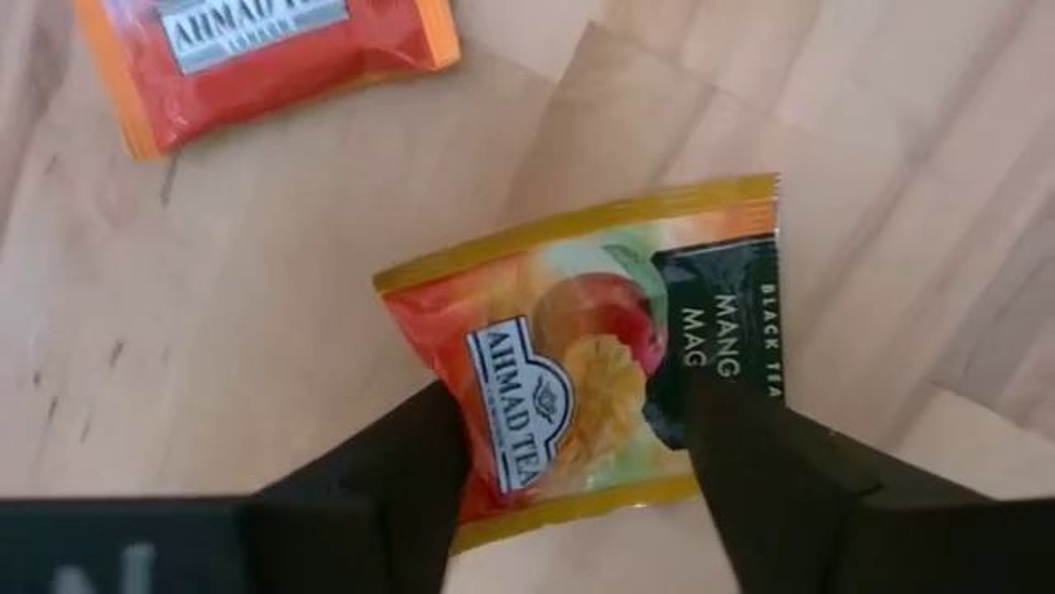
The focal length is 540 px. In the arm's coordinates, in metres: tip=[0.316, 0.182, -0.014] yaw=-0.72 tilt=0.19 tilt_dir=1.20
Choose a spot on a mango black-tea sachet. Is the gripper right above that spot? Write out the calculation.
Mango black-tea sachet: at (594, 347)
Where the gripper would land: (581, 395)
Offset right in the image ≈ 0.002 m
Offset up in the image ≈ 0.013 m
Image right, in the arm's axes = (cos(yaw), sin(yaw)) = (cos(-0.72), sin(-0.72)) = (0.752, -0.659)
Image up, in the arm's axes = (-sin(yaw), cos(yaw)) = (0.659, 0.752)
Move = offset right · image right + offset up · image up = 0.002 · (0.752, -0.659) + 0.013 · (0.659, 0.752) = (0.010, 0.008) m
Target = tip + move = (0.316, 0.182) + (0.010, 0.008) = (0.326, 0.190) m
Length of the move = √(0.010² + 0.008²) = 0.013 m
Lined up (within 0.02 m)? 0.013 < 0.02, so yes
